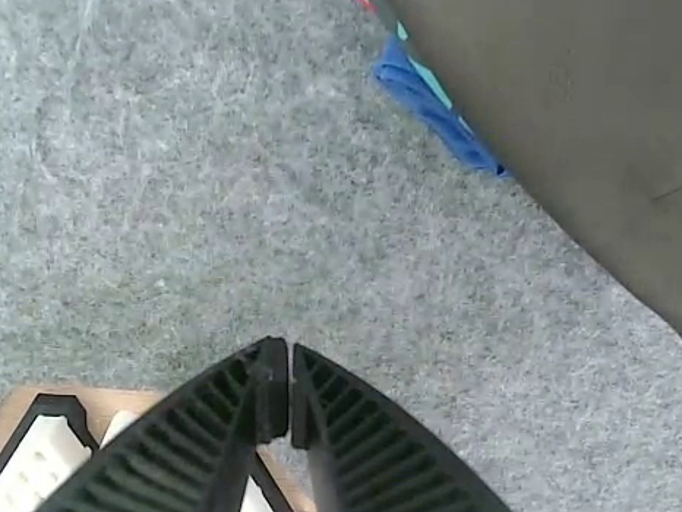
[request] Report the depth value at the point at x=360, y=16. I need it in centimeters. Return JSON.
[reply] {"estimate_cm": 19.5}
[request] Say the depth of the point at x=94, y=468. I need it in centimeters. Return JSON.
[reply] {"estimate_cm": 9.2}
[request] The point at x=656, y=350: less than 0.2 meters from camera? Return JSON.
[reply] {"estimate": false}
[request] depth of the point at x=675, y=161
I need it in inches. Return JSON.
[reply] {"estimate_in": 5.9}
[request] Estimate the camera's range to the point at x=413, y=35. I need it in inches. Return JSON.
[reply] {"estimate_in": 5.7}
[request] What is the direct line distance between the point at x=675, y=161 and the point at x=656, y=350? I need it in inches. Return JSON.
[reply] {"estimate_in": 4.5}
